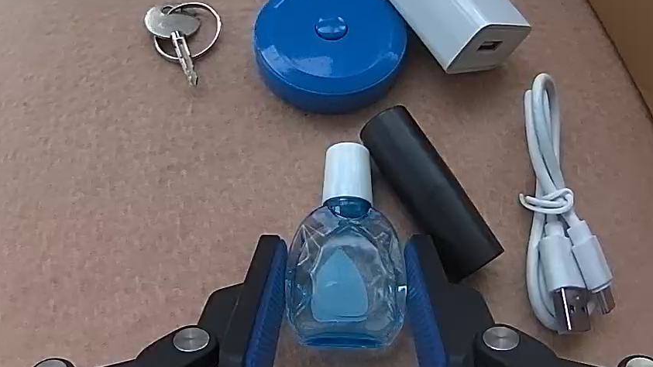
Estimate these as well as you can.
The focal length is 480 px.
To place the white charger at the blue disc, the robot would have to move it horizontally to the left in the image.
The way the black cylinder must go, vertically in the frame, to land at the white charger is up.
Seen from the camera, the offset of the black cylinder at (400, 147) from the blue disc at (327, 39) is 2.1 cm right, 3.2 cm down and 1.6 cm back.
